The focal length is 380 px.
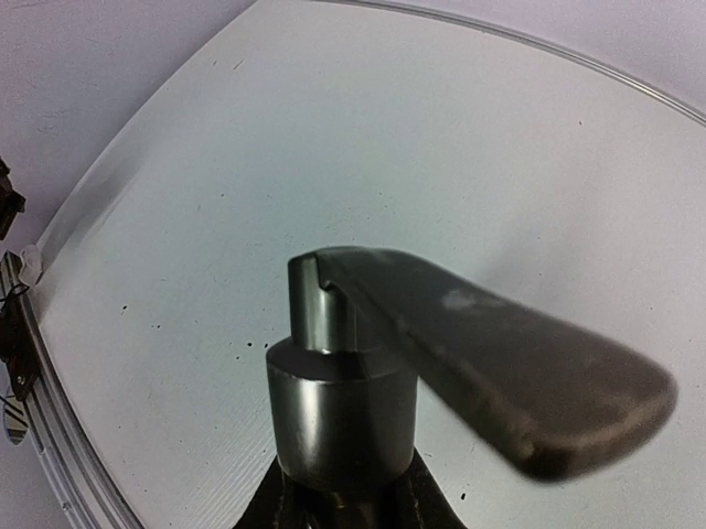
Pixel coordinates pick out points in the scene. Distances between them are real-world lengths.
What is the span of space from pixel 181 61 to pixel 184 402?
603 mm

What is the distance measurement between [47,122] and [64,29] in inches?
6.29

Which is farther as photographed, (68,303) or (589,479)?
(68,303)

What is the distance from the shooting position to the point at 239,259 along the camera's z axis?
0.37m

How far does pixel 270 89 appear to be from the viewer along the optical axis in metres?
0.47

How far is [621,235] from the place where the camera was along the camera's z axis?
0.889ft

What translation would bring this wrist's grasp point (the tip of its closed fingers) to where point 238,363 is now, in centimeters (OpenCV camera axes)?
(-9.9, 3.8, 23.5)

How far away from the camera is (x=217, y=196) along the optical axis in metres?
0.42

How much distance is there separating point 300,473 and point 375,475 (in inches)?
0.60

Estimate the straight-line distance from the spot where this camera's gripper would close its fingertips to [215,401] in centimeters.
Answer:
26.7

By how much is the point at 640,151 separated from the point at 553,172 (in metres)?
0.11

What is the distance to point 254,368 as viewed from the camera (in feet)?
1.06

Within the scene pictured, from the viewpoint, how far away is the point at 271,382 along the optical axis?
0.239 ft

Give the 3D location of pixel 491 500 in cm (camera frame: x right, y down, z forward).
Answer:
(10.7, 17.3, 22.8)

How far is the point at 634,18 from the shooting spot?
279 millimetres

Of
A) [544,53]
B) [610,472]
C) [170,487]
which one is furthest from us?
[544,53]

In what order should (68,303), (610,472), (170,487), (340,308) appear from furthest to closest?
(68,303) → (170,487) → (610,472) → (340,308)

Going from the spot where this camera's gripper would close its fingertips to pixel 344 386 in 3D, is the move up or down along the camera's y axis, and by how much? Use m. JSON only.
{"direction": "up", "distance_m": 0.030}

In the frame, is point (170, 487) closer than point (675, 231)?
No

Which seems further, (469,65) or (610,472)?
(469,65)

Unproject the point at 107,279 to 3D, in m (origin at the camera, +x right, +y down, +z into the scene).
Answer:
(-0.307, 0.019, 0.427)

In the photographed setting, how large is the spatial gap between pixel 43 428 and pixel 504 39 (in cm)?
78.2

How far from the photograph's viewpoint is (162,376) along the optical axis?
34.7 centimetres

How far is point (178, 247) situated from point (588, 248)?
1.370 ft

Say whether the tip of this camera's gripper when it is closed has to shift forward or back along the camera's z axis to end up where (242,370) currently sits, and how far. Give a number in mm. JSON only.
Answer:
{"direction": "forward", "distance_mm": 231}

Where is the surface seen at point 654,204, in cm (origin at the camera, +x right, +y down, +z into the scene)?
(28.8, -5.6, 27.0)

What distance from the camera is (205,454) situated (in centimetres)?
30.2
